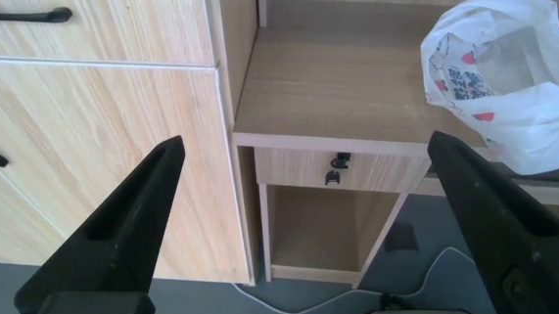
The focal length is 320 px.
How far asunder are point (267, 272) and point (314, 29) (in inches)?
28.17

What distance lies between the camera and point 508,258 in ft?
0.27

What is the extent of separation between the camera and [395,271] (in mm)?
1093

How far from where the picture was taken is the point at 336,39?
67.0 centimetres

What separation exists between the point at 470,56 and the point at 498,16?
78 millimetres

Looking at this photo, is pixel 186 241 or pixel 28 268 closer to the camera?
pixel 186 241

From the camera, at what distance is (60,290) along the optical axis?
6.8 cm

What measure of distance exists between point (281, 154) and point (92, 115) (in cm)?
30.1

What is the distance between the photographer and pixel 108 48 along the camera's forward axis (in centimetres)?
39.4

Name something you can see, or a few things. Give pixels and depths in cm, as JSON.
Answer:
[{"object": "bag", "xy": [505, 69], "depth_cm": 60.3}, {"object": "open cubby", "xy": [319, 232], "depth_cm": 103.9}]

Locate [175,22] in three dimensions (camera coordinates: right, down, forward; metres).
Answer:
(-0.120, -0.154, 0.366)

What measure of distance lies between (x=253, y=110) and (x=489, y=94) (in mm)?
409

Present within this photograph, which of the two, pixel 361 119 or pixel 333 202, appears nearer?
pixel 361 119

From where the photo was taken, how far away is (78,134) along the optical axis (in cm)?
51.2

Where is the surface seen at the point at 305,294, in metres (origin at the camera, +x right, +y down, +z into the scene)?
(0.087, 0.457, 1.044)

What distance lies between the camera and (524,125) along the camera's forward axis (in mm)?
419

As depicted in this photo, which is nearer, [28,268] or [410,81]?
[410,81]

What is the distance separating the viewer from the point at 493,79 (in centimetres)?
58.8
